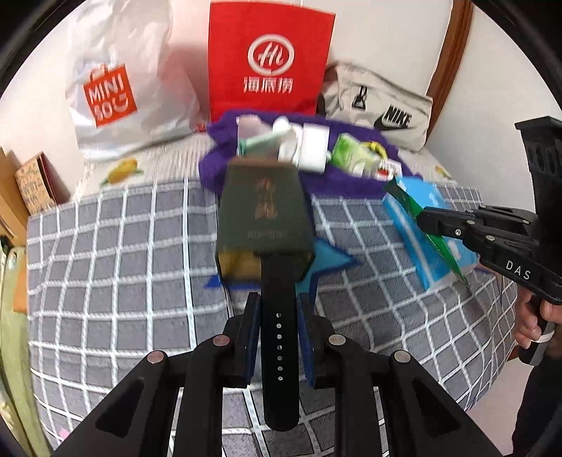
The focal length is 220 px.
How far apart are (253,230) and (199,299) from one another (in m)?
0.087

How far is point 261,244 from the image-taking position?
16.1 centimetres

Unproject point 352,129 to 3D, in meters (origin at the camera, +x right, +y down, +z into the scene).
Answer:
(0.163, -0.249, 0.400)

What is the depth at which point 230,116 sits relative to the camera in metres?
0.343

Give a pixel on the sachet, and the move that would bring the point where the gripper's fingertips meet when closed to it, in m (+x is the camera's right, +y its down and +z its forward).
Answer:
[411,207], offset (0.116, -0.066, 0.028)

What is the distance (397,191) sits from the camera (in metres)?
0.170

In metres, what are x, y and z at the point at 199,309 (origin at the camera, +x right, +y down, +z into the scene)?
(-0.072, 0.060, 0.185)

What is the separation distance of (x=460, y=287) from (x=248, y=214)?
316mm

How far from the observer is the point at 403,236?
0.881 feet

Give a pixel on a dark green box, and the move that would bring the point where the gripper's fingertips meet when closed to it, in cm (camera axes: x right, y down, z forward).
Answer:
(262,207), offset (-1.3, -6.6, 5.1)

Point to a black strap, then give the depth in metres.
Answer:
(279, 345), 0.104 metres

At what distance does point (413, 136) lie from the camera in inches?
16.96

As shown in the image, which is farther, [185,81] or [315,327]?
[185,81]

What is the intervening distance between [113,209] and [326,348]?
28.3 centimetres

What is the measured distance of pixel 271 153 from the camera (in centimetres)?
27.6

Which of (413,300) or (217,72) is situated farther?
(217,72)

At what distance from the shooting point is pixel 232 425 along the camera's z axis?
129 millimetres

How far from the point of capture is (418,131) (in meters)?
0.423

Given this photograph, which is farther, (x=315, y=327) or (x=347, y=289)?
(x=347, y=289)

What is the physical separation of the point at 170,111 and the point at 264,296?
345 millimetres
